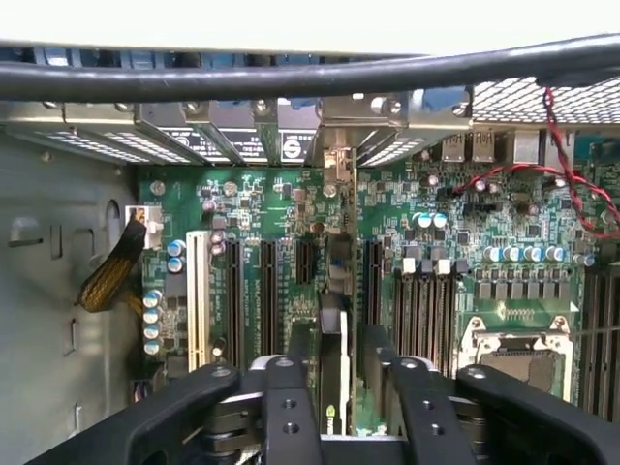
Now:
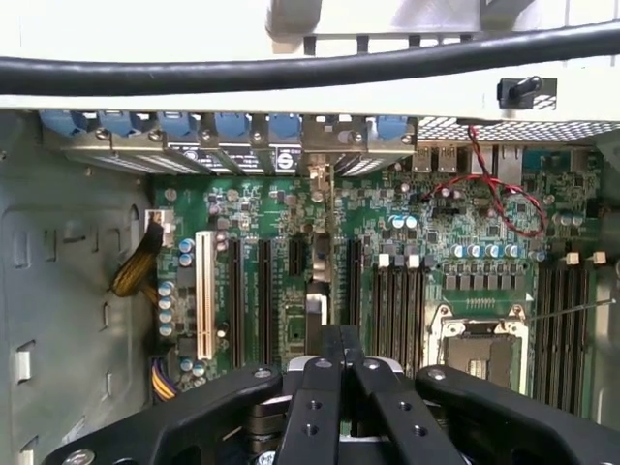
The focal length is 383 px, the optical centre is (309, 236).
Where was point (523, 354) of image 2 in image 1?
[567, 373]
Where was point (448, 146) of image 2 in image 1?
[485, 131]
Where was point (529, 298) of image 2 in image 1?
[574, 309]
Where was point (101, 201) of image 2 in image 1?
[67, 194]
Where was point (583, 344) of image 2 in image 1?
out of view
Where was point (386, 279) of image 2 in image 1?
[410, 287]
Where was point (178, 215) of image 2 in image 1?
[167, 212]
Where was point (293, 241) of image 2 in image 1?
[301, 243]
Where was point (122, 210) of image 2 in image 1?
[97, 206]
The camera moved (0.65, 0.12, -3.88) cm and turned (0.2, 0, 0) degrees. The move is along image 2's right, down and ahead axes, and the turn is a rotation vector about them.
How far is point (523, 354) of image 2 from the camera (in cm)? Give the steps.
Match in image 1: (567, 373)
Lens distortion: small
Without the rotation = (567, 373) rotated by (-0.2, 0, 0) degrees = (567, 375)
Disparity in x = 567 − 523 = 44 px
Pixels from centre = 567 − 309 = 258 px
Depth = (focal length × move right − pixels from centre × move ahead) ÷ disparity = (383 × 0.65 − 258 × (-3.88)) ÷ 44 = (248.95 − (-1001.04)) ÷ 44 = 1249.99 ÷ 44 = 28.4 cm
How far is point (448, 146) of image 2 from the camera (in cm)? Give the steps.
Match in image 1: (485, 131)
Lens distortion: small
Without the rotation = (485, 131) rotated by (-0.2, 0, 0) degrees = (485, 132)
Disparity in x = 485 − 448 = 37 px
Pixels from centre = 485 − 309 = 176 px
Depth = (focal length × move right − pixels from centre × move ahead) ÷ disparity = (383 × 0.65 − 176 × (-3.88)) ÷ 37 = (248.95 − (-682.88)) ÷ 37 = 931.83 ÷ 37 = 25.2 cm
